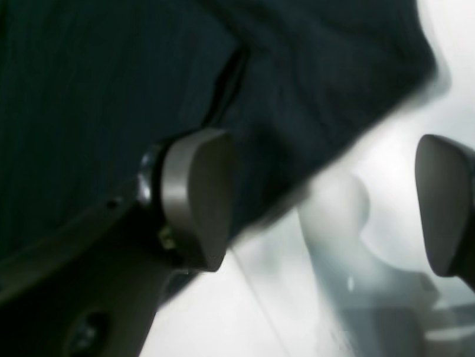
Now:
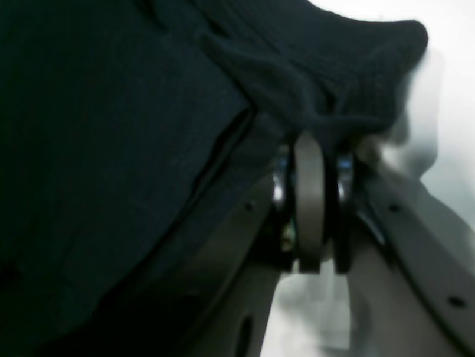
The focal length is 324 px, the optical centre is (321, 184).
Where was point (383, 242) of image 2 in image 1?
on the gripper
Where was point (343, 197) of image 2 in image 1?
on the gripper
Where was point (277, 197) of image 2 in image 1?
on the gripper
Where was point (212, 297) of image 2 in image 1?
on the gripper
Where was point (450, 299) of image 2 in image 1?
on the gripper
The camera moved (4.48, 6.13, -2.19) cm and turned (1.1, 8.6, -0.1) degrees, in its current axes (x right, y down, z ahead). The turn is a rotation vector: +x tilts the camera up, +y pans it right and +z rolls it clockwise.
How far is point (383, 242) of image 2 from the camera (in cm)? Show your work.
In image 1: it moves with the camera, so can't triangulate
Estimated depth ≈ 7.5 cm
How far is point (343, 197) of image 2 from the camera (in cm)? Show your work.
In image 1: it moves with the camera, so can't triangulate
Estimated depth ≈ 9.3 cm
